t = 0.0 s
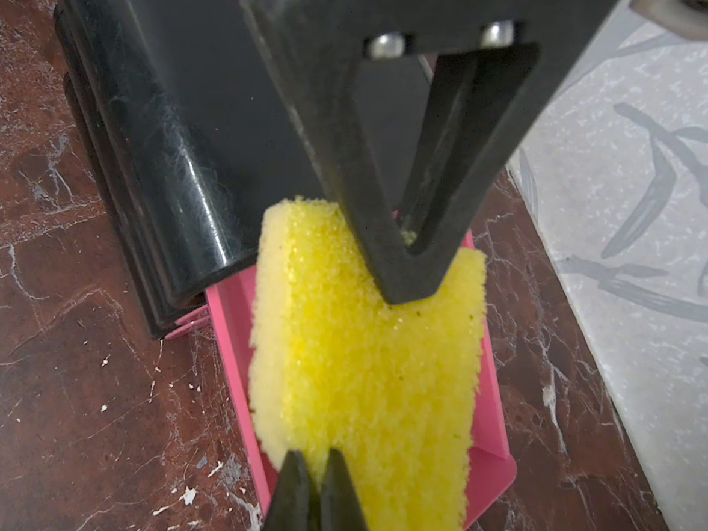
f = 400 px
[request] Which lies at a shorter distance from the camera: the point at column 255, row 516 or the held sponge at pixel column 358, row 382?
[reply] held sponge at pixel column 358, row 382
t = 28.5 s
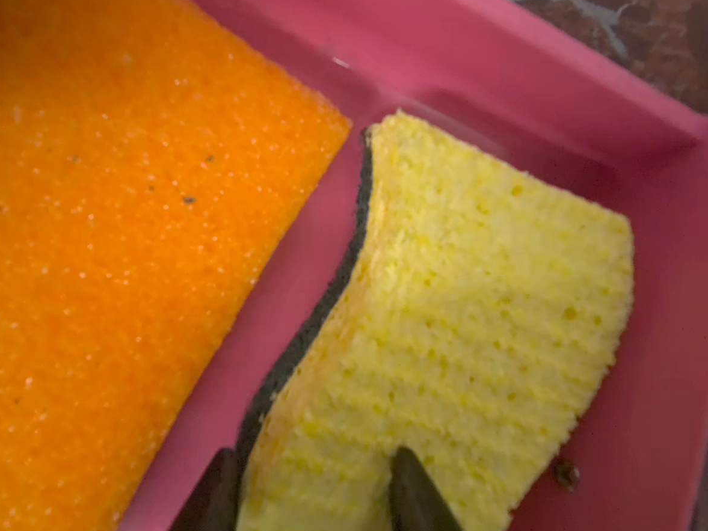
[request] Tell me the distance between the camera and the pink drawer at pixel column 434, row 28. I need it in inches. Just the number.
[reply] 3.6
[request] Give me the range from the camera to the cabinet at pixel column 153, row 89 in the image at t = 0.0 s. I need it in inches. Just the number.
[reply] 6.3
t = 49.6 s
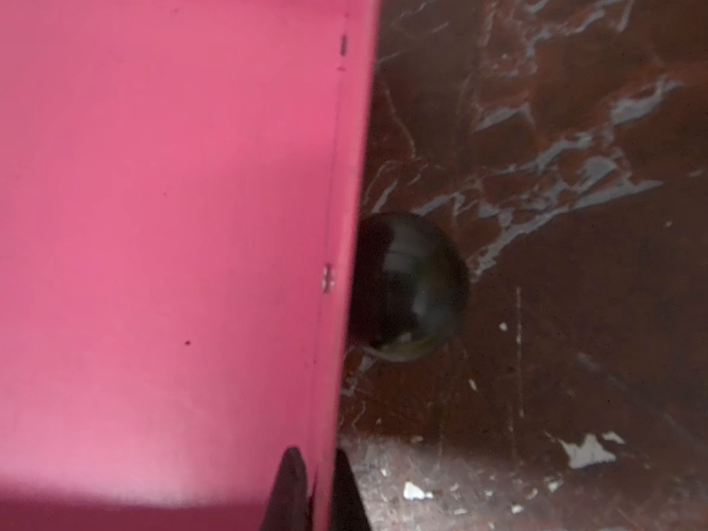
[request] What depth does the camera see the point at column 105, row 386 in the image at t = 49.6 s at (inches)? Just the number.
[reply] 4.5
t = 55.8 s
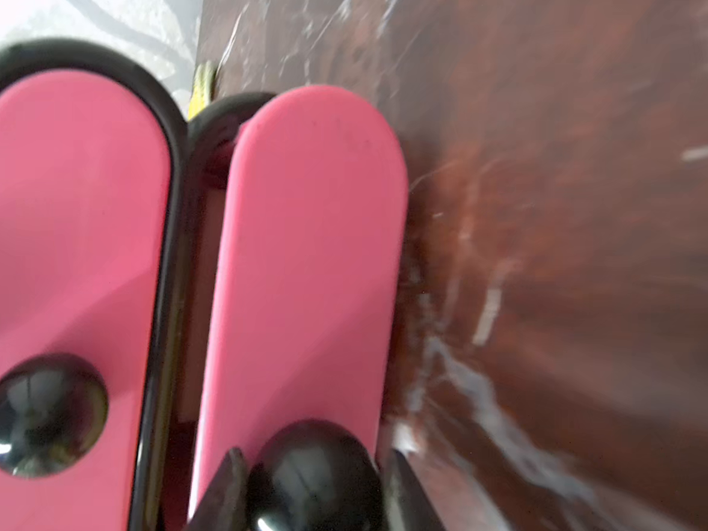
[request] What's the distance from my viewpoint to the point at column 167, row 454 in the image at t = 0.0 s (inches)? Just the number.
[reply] 11.1
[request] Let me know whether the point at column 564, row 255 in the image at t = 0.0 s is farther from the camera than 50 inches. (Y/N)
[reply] N
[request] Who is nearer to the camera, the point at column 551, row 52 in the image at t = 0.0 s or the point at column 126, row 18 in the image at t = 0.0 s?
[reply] point at column 551, row 52 in the image at t = 0.0 s
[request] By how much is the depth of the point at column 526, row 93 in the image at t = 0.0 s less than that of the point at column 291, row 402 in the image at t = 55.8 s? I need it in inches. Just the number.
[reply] 1.0
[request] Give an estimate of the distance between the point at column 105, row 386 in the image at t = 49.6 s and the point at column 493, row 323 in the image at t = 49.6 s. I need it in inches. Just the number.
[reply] 4.6
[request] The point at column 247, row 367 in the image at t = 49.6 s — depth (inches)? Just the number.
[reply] 4.6
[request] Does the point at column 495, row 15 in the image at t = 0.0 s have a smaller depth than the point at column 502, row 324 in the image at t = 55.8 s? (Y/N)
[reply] Y
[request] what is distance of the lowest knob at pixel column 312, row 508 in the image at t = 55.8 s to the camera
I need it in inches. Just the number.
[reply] 3.4
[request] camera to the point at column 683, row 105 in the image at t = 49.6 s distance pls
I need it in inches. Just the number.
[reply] 4.7
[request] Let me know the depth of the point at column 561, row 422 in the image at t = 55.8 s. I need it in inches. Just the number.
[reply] 3.4
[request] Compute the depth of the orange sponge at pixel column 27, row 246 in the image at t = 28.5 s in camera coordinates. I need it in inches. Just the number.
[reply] 3.4
